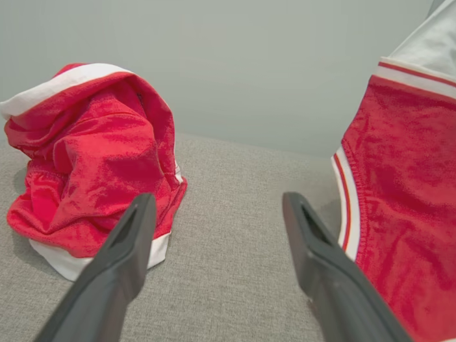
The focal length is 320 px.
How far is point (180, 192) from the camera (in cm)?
31.2
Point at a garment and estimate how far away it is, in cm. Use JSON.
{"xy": [89, 125], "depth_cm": 23.8}
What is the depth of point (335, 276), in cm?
7.2
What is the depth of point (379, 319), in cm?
6.2
